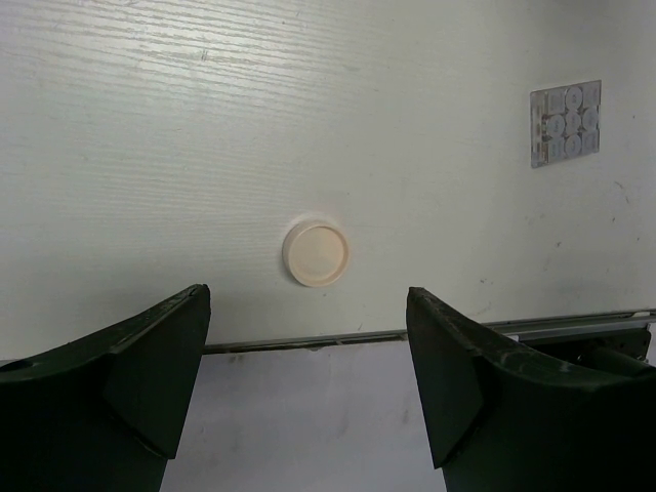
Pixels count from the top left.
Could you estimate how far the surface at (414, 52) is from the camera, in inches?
Roughly 11.9 in.

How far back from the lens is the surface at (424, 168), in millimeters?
Roughly 328 mm.

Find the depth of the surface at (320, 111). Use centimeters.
Roughly 28.9 cm.

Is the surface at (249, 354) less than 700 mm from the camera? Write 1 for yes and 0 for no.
1

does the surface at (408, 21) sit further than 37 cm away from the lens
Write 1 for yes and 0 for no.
0

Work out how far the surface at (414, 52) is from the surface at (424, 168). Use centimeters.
Roughly 8.8 cm.

